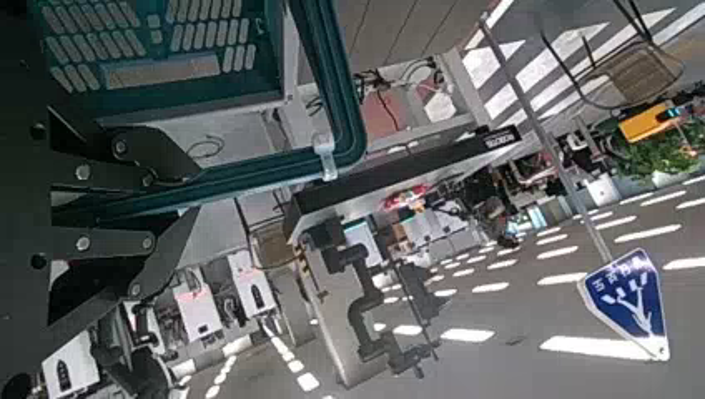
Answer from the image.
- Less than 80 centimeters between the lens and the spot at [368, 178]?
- No
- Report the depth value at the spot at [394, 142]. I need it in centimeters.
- 165.6 centimeters
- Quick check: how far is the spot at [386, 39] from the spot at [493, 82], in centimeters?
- 319.1 centimeters
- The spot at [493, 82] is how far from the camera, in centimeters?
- 340.3 centimeters
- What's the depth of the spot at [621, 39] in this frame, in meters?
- 3.383 meters
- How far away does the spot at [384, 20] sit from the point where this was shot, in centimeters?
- 55.6 centimeters
